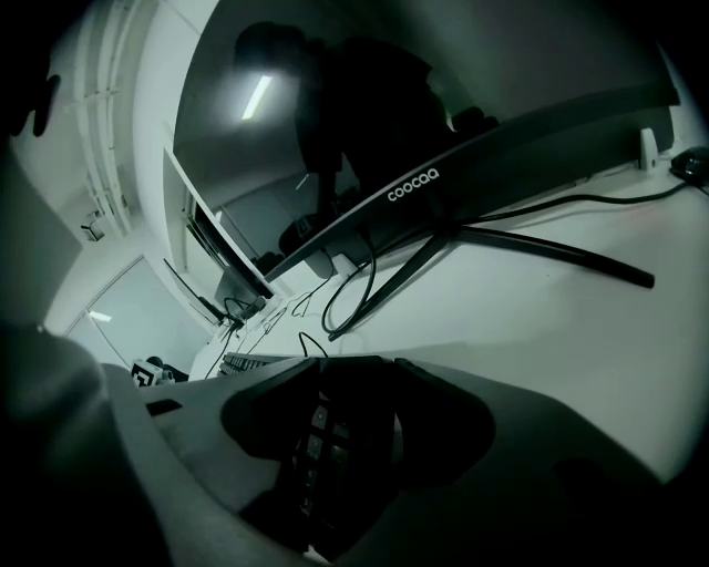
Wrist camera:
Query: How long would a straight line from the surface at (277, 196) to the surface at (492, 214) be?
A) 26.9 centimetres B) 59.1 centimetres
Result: A
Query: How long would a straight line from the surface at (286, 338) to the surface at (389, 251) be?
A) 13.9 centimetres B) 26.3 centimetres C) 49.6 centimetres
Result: B
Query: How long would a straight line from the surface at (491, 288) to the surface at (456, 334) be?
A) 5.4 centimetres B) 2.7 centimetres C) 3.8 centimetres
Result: A
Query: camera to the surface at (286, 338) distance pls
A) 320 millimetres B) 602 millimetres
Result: A
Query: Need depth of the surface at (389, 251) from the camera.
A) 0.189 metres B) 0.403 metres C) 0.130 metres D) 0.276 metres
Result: D
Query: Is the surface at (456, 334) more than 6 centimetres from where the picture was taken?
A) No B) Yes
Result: B
